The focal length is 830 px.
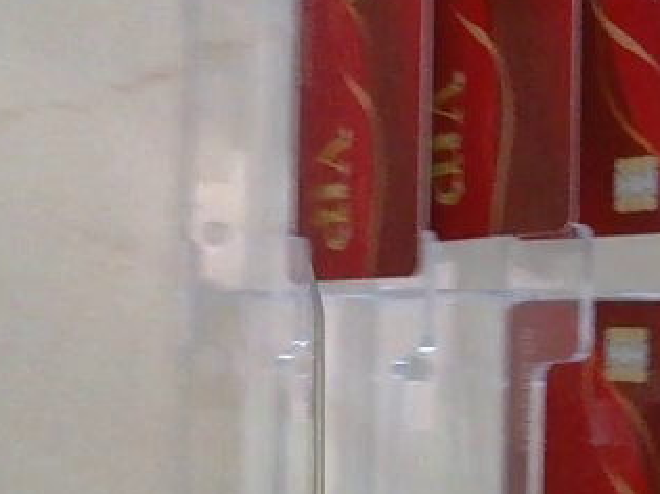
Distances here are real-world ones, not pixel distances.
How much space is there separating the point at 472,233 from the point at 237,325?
3.43 inches

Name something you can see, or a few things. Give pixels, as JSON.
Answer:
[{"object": "clear tray", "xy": [239, 346]}, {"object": "pinched card", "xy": [317, 451]}]

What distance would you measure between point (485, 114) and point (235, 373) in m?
0.108

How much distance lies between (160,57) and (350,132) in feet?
0.243

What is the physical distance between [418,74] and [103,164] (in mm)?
104

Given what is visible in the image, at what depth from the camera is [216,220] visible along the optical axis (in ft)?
0.798

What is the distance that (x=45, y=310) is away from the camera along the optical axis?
234mm

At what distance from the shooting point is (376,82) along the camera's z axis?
0.195 metres

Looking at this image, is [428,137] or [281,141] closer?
[428,137]

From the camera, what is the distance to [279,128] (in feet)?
0.816

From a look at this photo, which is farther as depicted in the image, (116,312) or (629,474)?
(116,312)

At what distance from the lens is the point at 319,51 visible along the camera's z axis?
0.714 ft

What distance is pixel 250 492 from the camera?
0.781ft

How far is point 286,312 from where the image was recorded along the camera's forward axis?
0.243 meters

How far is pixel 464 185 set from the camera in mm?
184

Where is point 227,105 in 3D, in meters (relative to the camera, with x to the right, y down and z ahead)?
(-0.030, -0.041, 0.247)

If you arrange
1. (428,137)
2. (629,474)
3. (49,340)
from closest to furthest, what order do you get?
(629,474)
(428,137)
(49,340)

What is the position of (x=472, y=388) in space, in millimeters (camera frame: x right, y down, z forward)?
(44, 44, 252)
